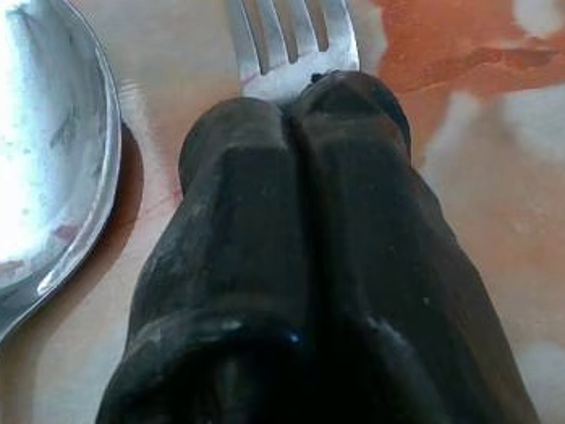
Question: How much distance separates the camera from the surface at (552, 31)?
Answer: 137 mm

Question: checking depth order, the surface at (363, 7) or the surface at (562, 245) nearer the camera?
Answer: the surface at (562, 245)

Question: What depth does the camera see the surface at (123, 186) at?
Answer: 115 mm

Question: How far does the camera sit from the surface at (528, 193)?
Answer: 118 mm

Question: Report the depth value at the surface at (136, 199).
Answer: 113 mm

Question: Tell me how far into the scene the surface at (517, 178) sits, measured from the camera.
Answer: 119 mm

